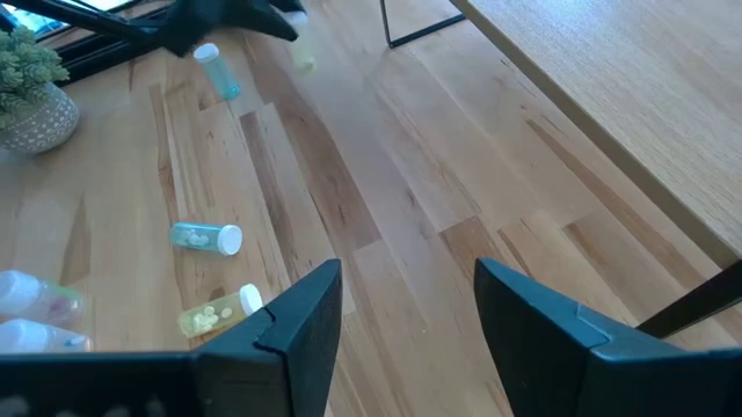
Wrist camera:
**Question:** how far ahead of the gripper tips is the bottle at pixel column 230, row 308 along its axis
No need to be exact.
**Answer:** Approx. 6 in.

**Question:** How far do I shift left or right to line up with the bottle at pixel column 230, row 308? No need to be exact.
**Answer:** That's 5 in left.

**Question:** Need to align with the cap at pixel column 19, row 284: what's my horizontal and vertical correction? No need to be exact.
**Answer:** 12 in left and 4 in down.

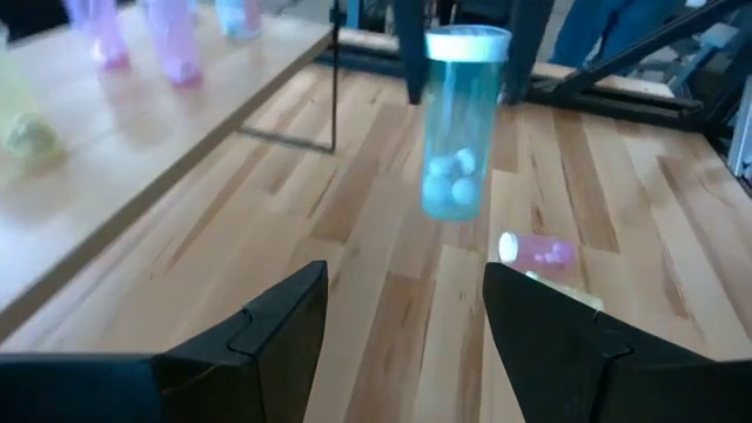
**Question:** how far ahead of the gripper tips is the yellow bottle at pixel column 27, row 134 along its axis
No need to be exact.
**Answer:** Approx. 3 in.

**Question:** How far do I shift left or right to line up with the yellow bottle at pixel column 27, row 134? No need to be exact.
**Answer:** That's 7 in left.

